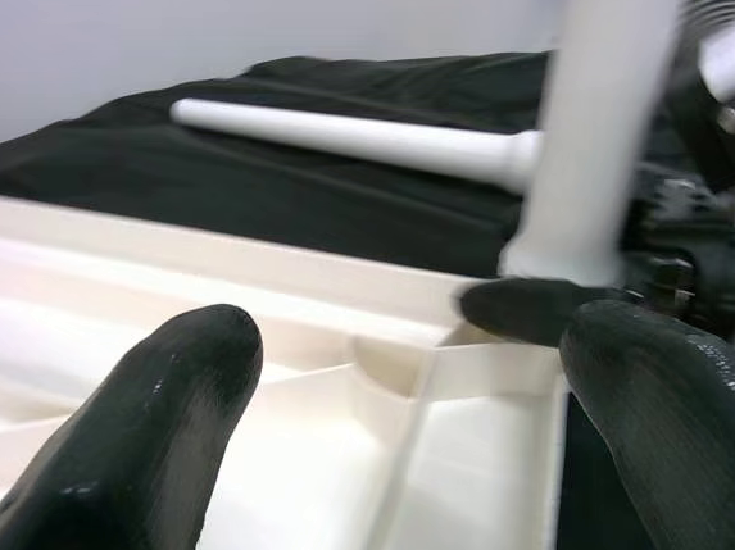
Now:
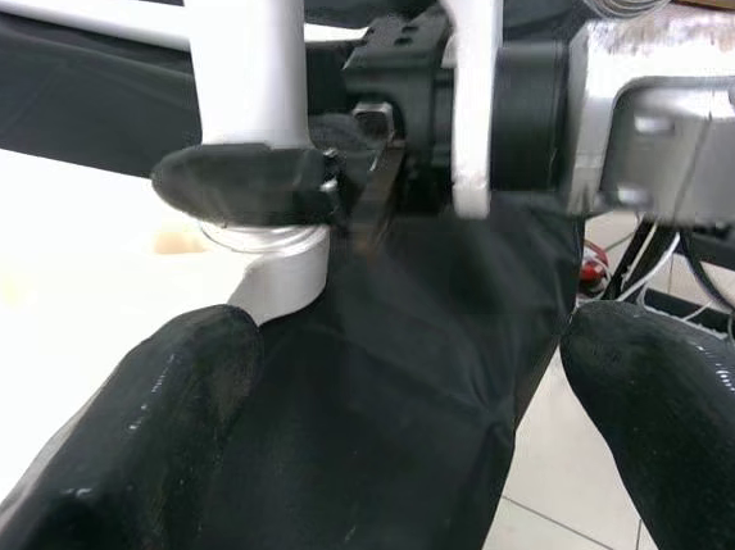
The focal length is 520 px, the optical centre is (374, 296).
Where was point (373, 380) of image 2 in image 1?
hidden
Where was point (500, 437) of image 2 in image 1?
hidden
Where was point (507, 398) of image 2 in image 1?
hidden
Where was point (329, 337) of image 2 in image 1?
hidden
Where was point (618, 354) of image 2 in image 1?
on the gripper
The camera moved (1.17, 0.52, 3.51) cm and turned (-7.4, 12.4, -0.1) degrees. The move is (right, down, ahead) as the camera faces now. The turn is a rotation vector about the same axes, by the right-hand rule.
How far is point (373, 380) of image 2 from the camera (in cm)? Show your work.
Same point in image 1: hidden, so can't triangulate
Estimated depth ≈ 22.9 cm
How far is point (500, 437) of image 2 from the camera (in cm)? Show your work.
Same point in image 1: hidden, so can't triangulate
Estimated depth ≈ 22.2 cm
